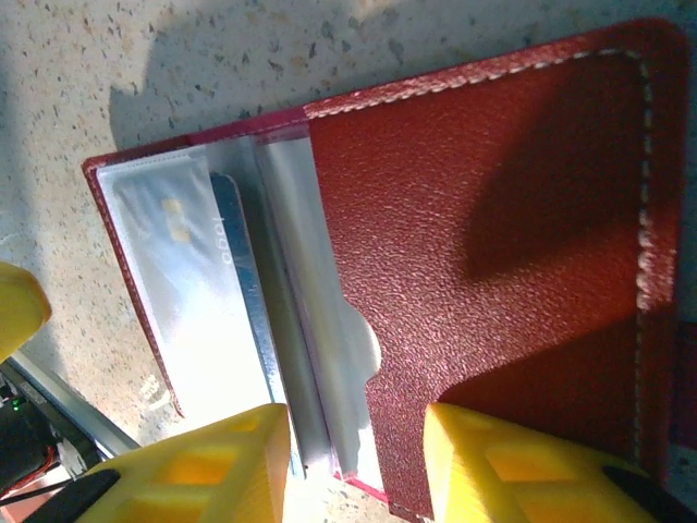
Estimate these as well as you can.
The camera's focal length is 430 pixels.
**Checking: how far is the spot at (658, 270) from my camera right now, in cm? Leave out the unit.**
6

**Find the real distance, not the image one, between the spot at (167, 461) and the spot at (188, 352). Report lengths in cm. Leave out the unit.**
7

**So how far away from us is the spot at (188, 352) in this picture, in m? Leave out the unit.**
0.14

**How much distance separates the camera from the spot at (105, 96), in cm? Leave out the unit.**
13

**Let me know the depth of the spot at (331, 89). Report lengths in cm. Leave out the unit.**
8

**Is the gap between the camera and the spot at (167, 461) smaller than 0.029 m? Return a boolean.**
False

